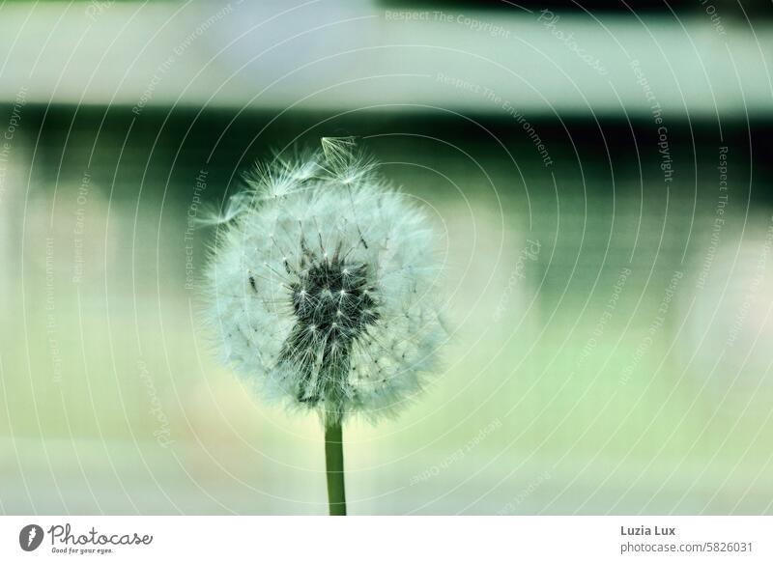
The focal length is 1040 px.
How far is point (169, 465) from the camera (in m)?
0.190
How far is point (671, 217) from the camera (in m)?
0.191
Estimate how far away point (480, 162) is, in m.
0.190
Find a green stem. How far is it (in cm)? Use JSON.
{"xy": [334, 468], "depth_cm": 19.2}
